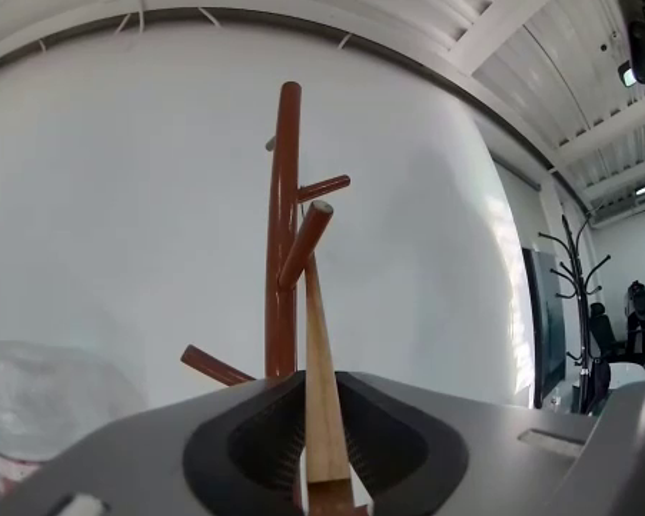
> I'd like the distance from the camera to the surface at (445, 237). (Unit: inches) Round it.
28
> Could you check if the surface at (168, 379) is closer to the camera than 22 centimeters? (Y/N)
N
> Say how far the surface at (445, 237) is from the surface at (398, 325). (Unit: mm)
380
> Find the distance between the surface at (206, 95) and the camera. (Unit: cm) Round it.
56
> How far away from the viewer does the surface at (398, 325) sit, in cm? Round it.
55
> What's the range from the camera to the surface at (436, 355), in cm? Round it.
57
